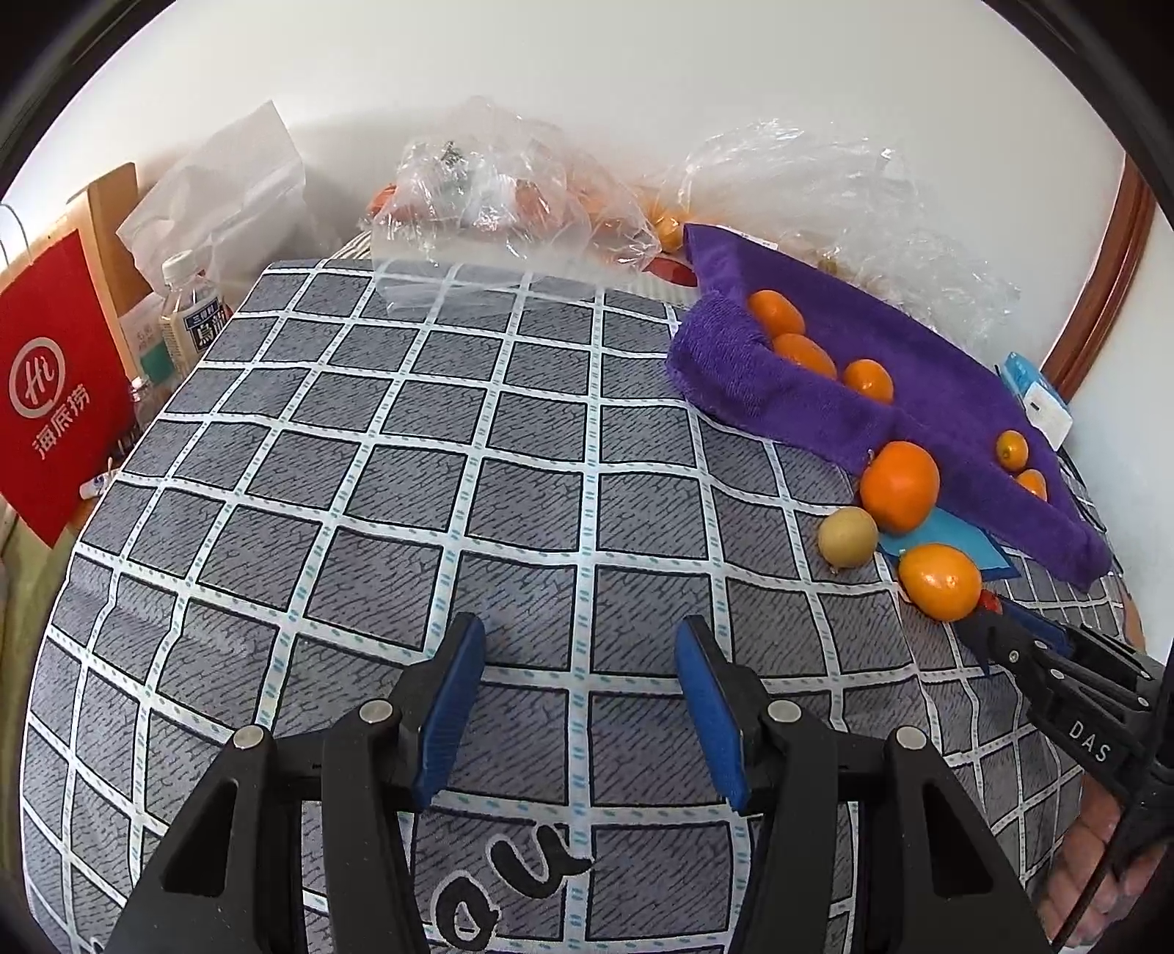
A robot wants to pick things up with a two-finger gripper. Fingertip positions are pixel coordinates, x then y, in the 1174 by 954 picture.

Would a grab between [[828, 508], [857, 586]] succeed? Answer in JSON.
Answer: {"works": true}

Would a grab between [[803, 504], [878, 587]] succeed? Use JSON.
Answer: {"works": true}

